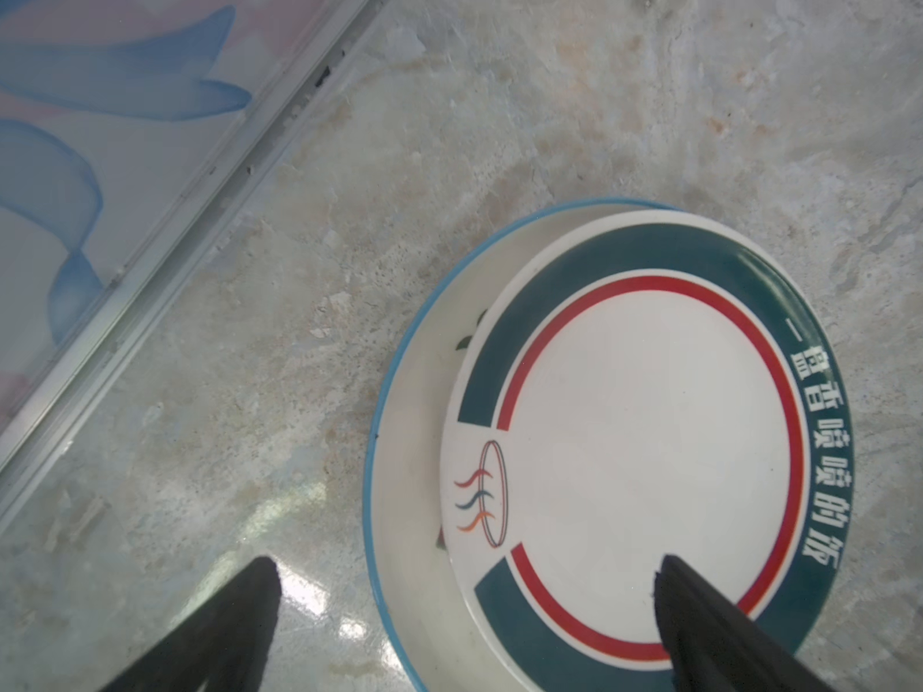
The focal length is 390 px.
Comparing the blue-rimmed plate seen at <402, 480> and the dark-rimmed plate seen at <642, 442>, the object at the greater distance from the gripper's fingertips is the dark-rimmed plate.
Moving the metal corner post seen at <120, 286> over to the dark-rimmed plate seen at <642, 442> requires a horizontal shift in the frame to the right.
The metal corner post seen at <120, 286> is the target; the vertical direction the blue-rimmed plate seen at <402, 480> needs to travel in the image is up.
